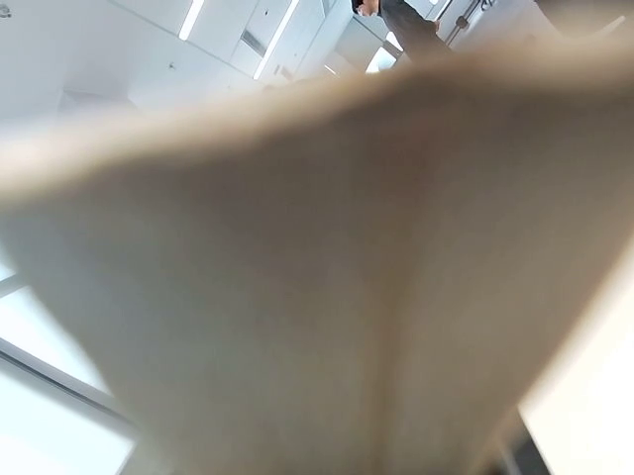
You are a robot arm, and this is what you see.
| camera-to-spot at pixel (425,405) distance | 61 millimeters. |
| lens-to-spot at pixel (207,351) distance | 61 millimeters. |
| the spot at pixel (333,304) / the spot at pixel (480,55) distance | 70 millimeters. |
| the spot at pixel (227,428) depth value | 62 millimeters. |
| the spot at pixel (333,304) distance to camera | 60 millimeters. |
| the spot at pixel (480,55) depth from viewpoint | 73 millimeters. |
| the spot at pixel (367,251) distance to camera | 60 millimeters. |
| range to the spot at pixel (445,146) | 66 millimeters. |
